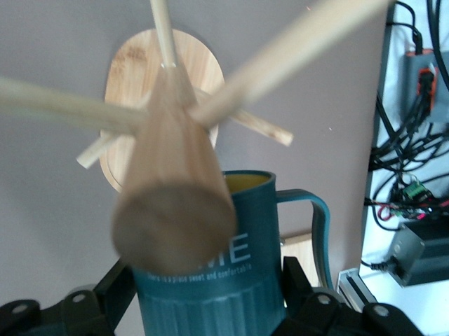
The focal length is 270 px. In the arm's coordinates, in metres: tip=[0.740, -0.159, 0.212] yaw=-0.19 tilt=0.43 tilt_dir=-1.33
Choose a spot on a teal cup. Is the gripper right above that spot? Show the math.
Teal cup: at (231, 297)
Where the gripper would land: (185, 144)
Offset right in the image ≈ 0.005 m
Offset up in the image ≈ 0.034 m (measured parallel to the ground, though from here the point appears below the landing spot)
Image right, in the arm's axes = (cos(yaw), sin(yaw)) = (cos(-0.19), sin(-0.19)) = (0.982, -0.189)
Image up, in the arm's axes = (-sin(yaw), cos(yaw)) = (0.189, 0.982)
Move = offset right * image right + offset up * image up = 0.005 * (0.982, -0.189) + 0.034 * (0.189, 0.982) = (0.011, 0.032) m
Target = tip + move = (0.740, -0.159) + (0.011, 0.032) = (0.751, -0.127) m
Length of the move = sqrt(0.011^2 + 0.032^2) = 0.034 m
Lined up (within 0.02 m)? 0.034 >= 0.02, so no
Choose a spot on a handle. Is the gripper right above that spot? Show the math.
Handle: at (320, 262)
Where the gripper would land: (185, 144)
Offset right in the image ≈ 0.075 m
Offset up in the image ≈ -0.011 m
Image right, in the arm's axes = (cos(yaw), sin(yaw)) = (cos(-0.19), sin(-0.19)) = (0.982, -0.189)
Image up, in the arm's axes = (-sin(yaw), cos(yaw)) = (0.189, 0.982)
Move = offset right * image right + offset up * image up = 0.075 * (0.982, -0.189) + (-0.011) * (0.189, 0.982) = (0.072, -0.025) m
Target = tip + move = (0.740, -0.159) + (0.072, -0.025) = (0.812, -0.184) m
Length of the move = sqrt(0.072^2 + (-0.025)^2) = 0.076 m
Lined up (within 0.02 m)? 0.076 >= 0.02, so no
